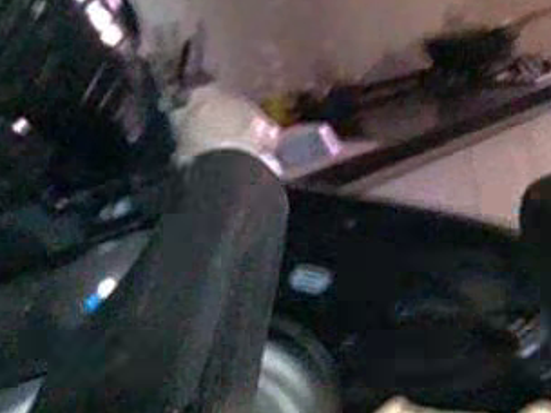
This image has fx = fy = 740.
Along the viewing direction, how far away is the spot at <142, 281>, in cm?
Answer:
Its depth is about 7.4 cm.
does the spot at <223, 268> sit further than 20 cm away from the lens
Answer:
no
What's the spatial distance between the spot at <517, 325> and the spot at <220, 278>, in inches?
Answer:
My estimate is 13.6 in.
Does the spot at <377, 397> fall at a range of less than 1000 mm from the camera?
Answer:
yes
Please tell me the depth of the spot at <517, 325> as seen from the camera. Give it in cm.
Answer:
The depth is 38.8 cm.
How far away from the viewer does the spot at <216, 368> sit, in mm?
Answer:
68 mm or so.
